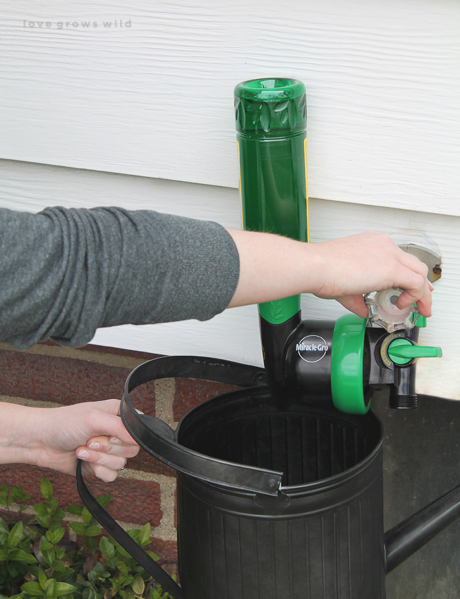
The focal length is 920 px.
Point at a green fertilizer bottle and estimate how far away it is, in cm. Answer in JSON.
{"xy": [274, 186], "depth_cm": 84.5}
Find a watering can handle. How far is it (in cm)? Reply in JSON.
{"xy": [167, 437], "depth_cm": 81.9}
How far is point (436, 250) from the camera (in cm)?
91.0
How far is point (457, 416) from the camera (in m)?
1.03
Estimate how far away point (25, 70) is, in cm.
96.2
